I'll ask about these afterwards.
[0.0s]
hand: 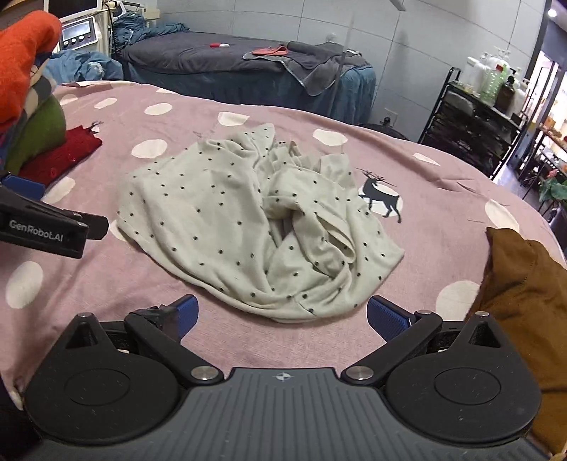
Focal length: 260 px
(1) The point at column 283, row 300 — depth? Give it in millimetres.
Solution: Around 220 mm
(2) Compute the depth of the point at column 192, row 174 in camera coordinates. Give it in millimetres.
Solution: Around 326 mm
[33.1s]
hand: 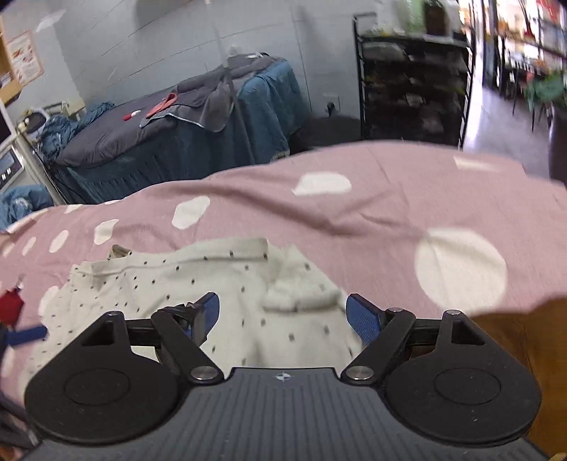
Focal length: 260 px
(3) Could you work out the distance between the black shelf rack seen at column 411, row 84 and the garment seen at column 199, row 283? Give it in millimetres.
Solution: Around 758 mm
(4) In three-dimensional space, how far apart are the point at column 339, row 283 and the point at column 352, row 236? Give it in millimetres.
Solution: Around 43 mm
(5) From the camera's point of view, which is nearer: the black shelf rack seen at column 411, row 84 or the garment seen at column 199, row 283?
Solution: The garment
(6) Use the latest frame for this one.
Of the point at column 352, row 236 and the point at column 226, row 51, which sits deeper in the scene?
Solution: The point at column 226, row 51
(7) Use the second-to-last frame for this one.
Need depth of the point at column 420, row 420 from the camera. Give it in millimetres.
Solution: Around 37 mm
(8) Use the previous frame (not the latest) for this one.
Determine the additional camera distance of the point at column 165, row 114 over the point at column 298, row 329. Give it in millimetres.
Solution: Around 282 mm
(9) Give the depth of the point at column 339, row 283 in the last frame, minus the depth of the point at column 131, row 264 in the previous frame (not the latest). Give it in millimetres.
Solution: -53 mm
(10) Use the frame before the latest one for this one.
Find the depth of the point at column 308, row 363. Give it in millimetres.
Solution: Around 201 mm
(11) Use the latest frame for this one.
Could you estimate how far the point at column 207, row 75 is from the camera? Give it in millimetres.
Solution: Around 782 mm
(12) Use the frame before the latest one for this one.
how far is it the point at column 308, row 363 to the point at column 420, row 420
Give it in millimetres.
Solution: Around 179 mm
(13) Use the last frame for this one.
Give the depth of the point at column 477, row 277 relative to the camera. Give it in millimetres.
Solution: Around 137 mm
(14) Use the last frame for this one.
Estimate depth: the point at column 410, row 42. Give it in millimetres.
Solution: Around 520 mm
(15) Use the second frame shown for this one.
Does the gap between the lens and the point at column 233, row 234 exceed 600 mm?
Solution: No
